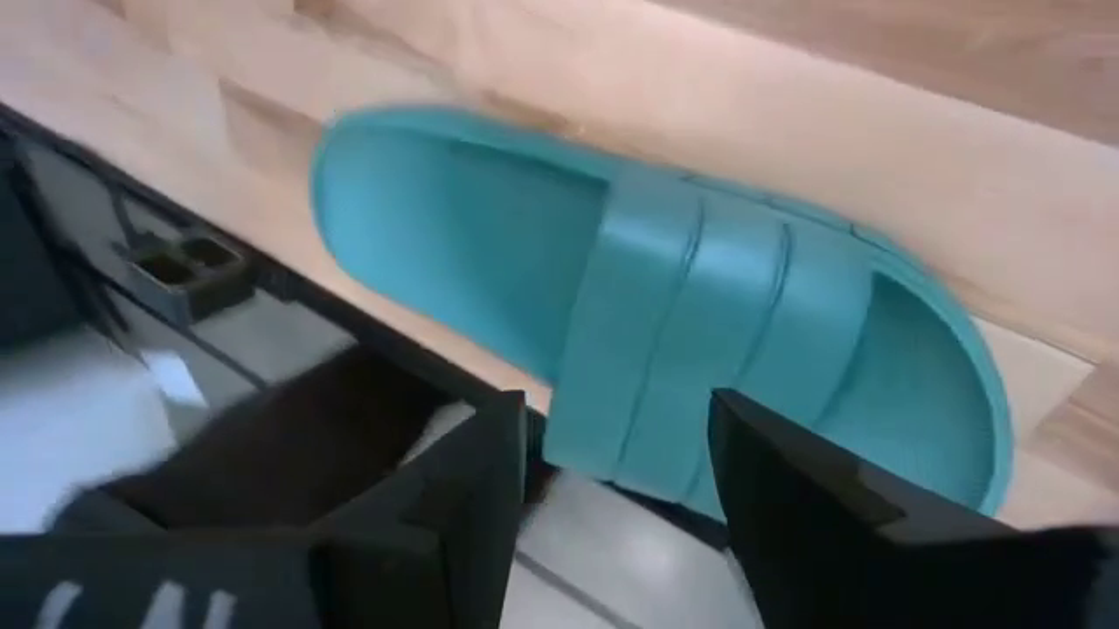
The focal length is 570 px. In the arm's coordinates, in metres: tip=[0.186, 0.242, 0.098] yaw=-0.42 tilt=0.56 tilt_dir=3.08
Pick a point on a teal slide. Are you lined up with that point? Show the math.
Teal slide: at (661, 285)
Going straight down, the gripper lands at: (716, 291)
Gap right in the image ≈ -0.013 m
Gap up in the image ≈ 0.001 m
Image right, in the arm's axes = (cos(yaw), sin(yaw)) = (cos(-0.42), sin(-0.42)) = (0.913, -0.408)
Image up, in the arm's axes = (-sin(yaw), cos(yaw)) = (0.408, 0.913)
Move = gap right × image right + gap up × image up = -0.013 × (0.913, -0.408) + 0.001 × (0.408, 0.913) = (-0.011, 0.006) m
Target = tip + move = (0.186, 0.242) + (-0.011, 0.006) = (0.175, 0.248) m
Length of the move = √((-0.011)² + 0.006²) = 0.013 m
Lined up (within 0.02 m)? 0.013 < 0.02, so yes
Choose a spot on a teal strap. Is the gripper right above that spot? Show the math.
Teal strap: at (651, 221)
Going straight down, the gripper lands at: (716, 291)
Gap right in the image ≈ -0.021 m
Gap up in the image ≈ 0.015 m
Image right, in the arm's axes = (cos(yaw), sin(yaw)) = (cos(-0.42), sin(-0.42)) = (0.913, -0.408)
Image up, in the arm's axes = (-sin(yaw), cos(yaw)) = (0.408, 0.913)
Move = gap right × image right + gap up × image up = -0.021 × (0.913, -0.408) + 0.015 × (0.408, 0.913) = (-0.013, 0.022) m
Target = tip + move = (0.186, 0.242) + (-0.013, 0.022) = (0.173, 0.264) m
Length of the move = √((-0.013)² + 0.022²) = 0.026 m
Lined up (within 0.02 m)? 0.026 ≥ 0.02, so no
